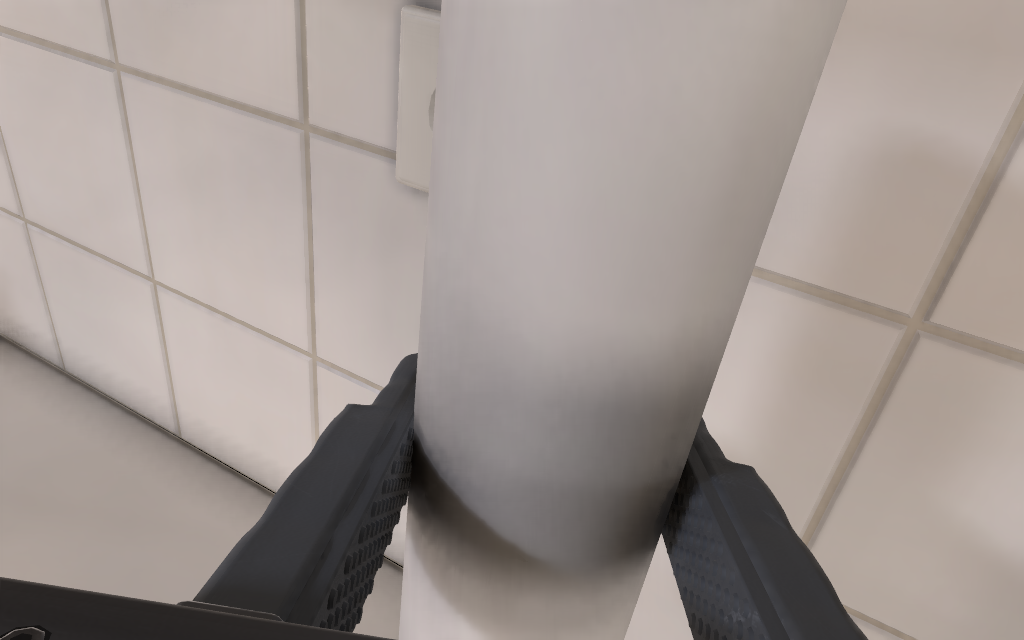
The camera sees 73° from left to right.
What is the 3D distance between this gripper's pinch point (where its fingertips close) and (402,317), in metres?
0.212

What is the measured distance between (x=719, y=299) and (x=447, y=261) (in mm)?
47

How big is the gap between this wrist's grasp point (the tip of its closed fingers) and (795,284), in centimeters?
14.1

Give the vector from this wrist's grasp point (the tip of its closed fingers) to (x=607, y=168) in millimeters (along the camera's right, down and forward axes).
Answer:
(4, -48, -110)

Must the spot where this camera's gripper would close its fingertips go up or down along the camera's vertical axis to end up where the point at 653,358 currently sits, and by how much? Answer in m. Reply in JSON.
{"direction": "up", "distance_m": 0.021}

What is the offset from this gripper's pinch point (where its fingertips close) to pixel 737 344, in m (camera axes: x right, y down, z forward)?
(0.091, -0.016, 0.102)

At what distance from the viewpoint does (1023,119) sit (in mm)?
228

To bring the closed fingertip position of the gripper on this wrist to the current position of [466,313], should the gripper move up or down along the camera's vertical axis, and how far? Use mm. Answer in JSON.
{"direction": "up", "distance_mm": 28}

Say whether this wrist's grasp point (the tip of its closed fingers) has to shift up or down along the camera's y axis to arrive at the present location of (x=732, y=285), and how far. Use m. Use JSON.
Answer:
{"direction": "up", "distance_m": 0.033}

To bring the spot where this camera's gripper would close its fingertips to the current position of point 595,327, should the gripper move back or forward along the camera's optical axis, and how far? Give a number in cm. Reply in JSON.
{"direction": "back", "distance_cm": 9.6}

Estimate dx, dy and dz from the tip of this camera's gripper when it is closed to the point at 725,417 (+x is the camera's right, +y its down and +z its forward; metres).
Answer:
(0.092, 0.019, 0.121)

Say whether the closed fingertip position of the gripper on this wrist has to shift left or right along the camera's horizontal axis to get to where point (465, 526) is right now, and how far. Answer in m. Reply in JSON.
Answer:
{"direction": "left", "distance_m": 0.019}

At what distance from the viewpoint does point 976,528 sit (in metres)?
0.291

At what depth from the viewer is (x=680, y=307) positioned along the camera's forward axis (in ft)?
0.364

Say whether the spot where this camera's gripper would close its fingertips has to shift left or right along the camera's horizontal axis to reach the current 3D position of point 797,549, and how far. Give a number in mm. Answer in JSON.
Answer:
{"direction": "right", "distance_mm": 42}

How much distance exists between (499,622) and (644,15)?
124 mm

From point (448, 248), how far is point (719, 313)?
48 mm

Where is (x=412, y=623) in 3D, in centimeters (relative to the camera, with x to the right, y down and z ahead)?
(-2.6, 7.8, 17.8)

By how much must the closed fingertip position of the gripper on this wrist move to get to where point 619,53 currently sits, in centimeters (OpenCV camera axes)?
(0.5, -6.1, -11.8)

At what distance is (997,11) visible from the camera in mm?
219
